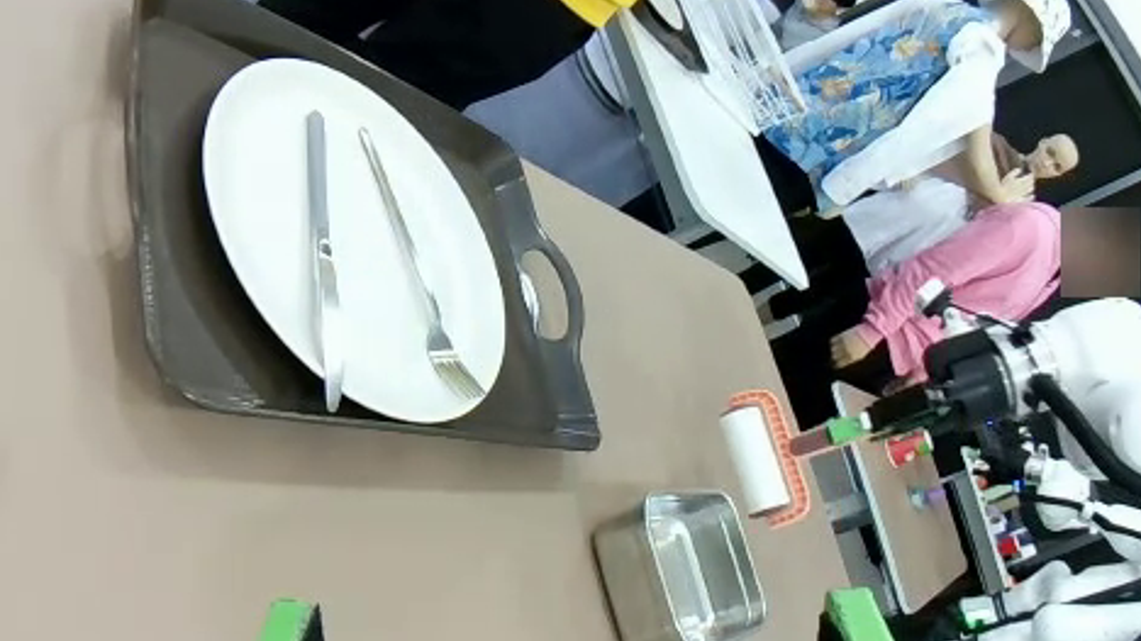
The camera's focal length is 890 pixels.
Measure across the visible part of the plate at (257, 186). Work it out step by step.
Actual size: about 25.4 cm
Edges: (244, 69), (463, 412)
Apparent size = sqrt((463 - 244)^2 + (412 - 69)^2) = 407 px
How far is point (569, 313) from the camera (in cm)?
77.5
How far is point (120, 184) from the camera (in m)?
0.414
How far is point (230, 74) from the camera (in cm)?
50.7
